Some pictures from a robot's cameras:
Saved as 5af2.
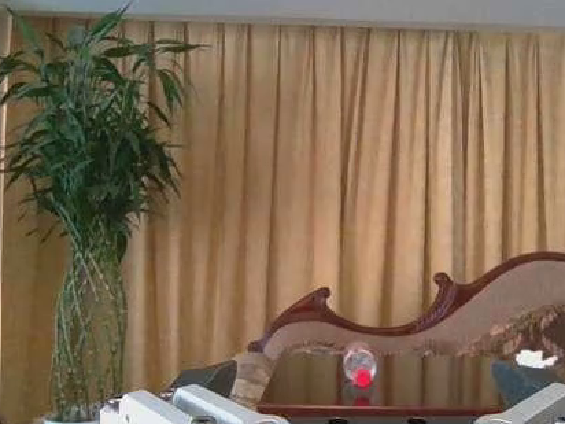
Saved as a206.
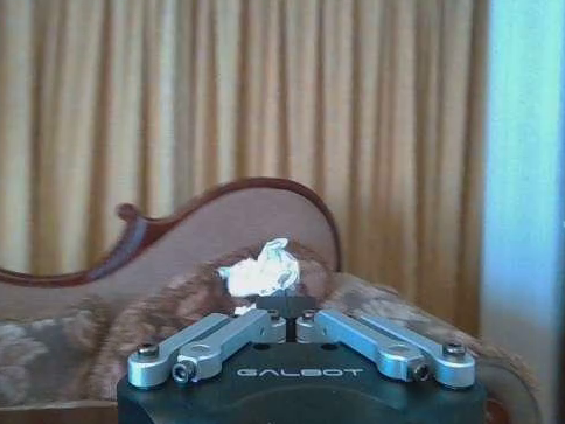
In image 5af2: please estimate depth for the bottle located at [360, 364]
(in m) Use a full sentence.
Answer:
Measured from the camera, the bottle located at [360, 364] is 1.05m away.
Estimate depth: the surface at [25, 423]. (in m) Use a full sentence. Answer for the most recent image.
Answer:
The estimated depth of the surface at [25, 423] from the camera is 0.46m.
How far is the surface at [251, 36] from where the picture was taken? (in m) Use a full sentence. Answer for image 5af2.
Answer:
In camera coordinates, the surface at [251, 36] has a depth of 3.20m.
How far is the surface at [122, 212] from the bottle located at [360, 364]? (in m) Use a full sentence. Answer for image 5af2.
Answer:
The segment joining the surface at [122, 212] and the bottle located at [360, 364] has a length of 1.66m.
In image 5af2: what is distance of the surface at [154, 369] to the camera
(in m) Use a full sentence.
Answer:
The range from the camera to the surface at [154, 369] is 3.07m.
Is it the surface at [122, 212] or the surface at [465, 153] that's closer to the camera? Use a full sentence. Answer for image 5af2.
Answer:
Of the surface at [122, 212] and the surface at [465, 153], the one in front from the camera's view is the surface at [122, 212].
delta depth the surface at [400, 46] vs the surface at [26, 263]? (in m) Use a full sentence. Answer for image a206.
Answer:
With the surface at [26, 263] set to zero depth, the surface at [400, 46] sits at 0.37m.
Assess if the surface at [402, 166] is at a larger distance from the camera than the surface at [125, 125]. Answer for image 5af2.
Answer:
yes
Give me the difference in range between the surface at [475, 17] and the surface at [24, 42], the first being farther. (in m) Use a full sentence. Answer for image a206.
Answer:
Subtracting the depth of the surface at [24, 42] from that of the surface at [475, 17] gives 0.48m.
